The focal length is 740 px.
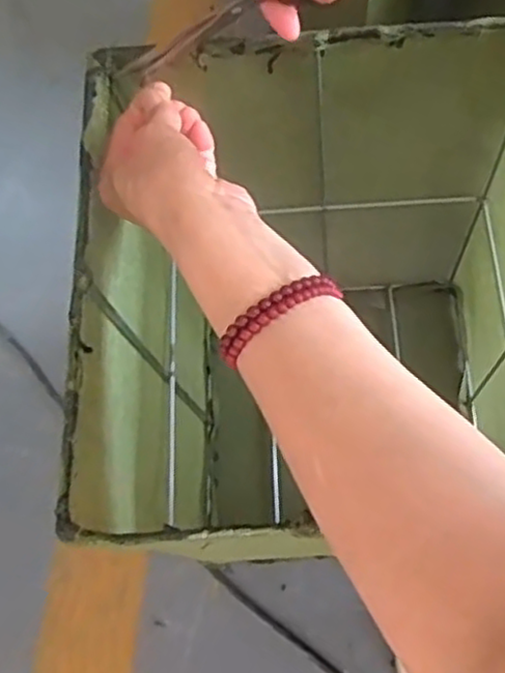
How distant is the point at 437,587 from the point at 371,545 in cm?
2.8

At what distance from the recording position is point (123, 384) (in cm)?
47.6

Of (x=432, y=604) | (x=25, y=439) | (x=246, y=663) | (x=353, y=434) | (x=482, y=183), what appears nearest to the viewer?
(x=432, y=604)

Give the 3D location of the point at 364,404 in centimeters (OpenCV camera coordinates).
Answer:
(4.5, 2.7, 29.7)

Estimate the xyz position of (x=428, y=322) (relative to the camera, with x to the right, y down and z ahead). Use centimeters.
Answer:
(19.0, -1.6, 78.3)

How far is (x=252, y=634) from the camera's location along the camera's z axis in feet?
2.353

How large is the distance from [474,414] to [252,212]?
44.6 cm

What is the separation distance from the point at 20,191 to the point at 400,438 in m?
0.724

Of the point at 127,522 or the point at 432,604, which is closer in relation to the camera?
the point at 432,604

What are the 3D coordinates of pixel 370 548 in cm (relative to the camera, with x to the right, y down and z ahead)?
(4.5, 7.8, 27.9)

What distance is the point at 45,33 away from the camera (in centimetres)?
101.5

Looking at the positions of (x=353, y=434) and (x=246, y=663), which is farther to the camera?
(x=246, y=663)

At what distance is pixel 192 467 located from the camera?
741 mm

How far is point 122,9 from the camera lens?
1.041 metres

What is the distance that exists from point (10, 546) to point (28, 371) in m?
0.179

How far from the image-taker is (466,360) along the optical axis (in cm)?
76.4

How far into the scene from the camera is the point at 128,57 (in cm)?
42.6

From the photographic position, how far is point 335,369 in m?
0.310

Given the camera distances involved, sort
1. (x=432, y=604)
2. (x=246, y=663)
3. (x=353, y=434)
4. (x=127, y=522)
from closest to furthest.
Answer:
(x=432, y=604)
(x=353, y=434)
(x=127, y=522)
(x=246, y=663)

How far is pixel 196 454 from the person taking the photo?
0.747 meters

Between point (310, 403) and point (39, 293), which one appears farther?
point (39, 293)

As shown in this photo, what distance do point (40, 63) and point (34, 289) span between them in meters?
0.316

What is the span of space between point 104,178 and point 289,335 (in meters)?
0.161
